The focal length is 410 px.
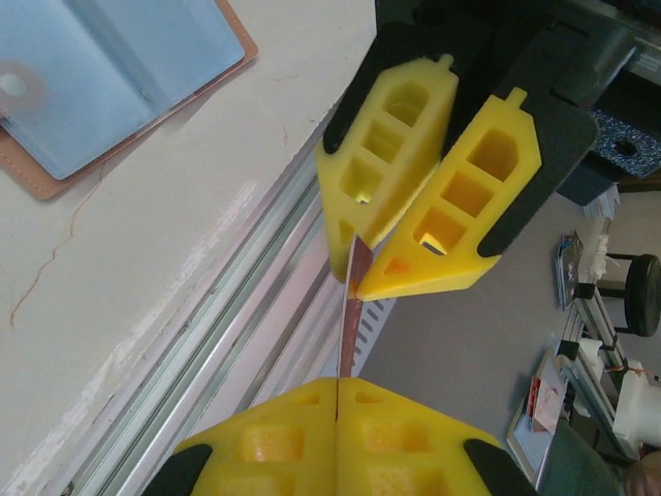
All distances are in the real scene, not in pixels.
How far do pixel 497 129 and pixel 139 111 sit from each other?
7.73 inches

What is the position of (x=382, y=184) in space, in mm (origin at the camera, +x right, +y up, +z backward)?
(14, 17, -109)

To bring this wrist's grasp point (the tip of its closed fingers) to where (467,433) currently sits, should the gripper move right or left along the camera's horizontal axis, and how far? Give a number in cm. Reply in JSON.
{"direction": "right", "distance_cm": 2.1}

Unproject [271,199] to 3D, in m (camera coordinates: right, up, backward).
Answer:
(-0.041, 0.033, -0.281)

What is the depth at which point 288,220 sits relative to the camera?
0.29 m

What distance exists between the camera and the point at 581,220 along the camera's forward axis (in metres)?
0.69

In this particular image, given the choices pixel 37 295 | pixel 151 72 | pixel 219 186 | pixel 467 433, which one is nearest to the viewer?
pixel 467 433

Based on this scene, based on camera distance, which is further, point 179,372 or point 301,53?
point 301,53

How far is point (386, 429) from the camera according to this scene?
72 millimetres

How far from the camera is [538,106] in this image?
0.310 feet

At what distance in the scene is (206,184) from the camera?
0.821 ft

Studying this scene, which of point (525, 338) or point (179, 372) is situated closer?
point (179, 372)

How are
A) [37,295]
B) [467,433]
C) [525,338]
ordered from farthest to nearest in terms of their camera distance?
1. [525,338]
2. [37,295]
3. [467,433]

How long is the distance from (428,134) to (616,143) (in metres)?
0.06

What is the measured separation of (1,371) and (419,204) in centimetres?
20.7

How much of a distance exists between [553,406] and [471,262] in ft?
1.97

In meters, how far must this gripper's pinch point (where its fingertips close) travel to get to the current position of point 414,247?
0.04

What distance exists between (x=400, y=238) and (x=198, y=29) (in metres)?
0.21

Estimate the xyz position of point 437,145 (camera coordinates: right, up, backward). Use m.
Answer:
(0.032, 0.030, -0.120)

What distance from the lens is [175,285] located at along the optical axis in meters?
0.24

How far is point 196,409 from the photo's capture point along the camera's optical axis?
25.0 centimetres

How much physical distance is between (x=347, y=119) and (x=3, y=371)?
0.20 m

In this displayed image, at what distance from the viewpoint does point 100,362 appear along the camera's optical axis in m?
0.21

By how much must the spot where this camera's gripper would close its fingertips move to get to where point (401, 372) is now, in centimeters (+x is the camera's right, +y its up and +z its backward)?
(6.5, -8.3, -29.0)

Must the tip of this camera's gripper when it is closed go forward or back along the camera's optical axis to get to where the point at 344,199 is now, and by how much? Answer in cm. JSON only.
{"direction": "forward", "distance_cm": 1.9}

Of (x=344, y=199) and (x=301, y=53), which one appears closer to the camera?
(x=344, y=199)

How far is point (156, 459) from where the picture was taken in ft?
0.77
